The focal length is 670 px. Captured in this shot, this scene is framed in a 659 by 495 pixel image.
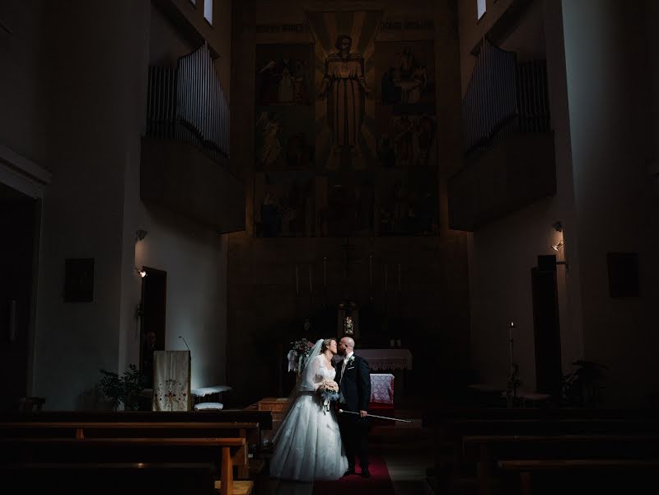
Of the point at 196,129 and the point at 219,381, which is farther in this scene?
the point at 219,381

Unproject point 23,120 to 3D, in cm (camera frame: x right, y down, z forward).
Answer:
(-436, -182, 951)

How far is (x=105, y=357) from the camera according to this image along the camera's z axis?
9.61 meters

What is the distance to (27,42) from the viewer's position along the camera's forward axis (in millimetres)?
9712

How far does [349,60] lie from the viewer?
50.6ft

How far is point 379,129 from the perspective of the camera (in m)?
15.2

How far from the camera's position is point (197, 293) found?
13.0m

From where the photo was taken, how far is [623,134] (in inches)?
384

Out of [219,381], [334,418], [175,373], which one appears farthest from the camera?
[219,381]

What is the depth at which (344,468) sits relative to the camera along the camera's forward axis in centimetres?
753

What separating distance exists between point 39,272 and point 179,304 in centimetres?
282

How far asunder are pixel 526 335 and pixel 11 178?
27.4 ft

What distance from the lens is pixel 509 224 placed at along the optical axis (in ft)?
39.9

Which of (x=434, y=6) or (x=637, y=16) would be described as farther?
(x=434, y=6)

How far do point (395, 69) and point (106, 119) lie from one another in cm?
748

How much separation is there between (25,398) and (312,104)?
911 centimetres

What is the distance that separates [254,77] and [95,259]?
7.09m

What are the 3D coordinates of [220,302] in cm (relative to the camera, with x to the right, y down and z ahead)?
(-235, 118, 1436)

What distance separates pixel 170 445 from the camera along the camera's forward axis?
469cm

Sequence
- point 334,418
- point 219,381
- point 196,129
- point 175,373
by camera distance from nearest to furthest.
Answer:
point 334,418, point 175,373, point 196,129, point 219,381

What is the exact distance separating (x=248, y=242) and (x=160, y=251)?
12.3ft

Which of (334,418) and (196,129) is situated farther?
(196,129)

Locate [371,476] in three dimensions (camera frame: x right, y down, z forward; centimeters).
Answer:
(48, 265, 777)
